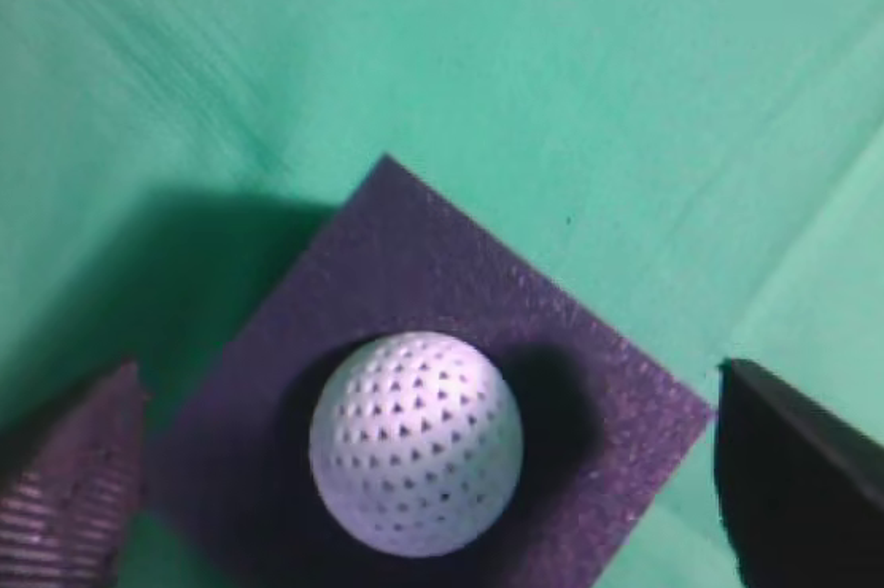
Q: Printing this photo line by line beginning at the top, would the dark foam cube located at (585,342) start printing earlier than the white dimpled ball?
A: Yes.
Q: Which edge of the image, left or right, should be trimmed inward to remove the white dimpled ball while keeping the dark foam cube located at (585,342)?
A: Left.
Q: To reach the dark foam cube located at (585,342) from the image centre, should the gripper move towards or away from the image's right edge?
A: Towards.
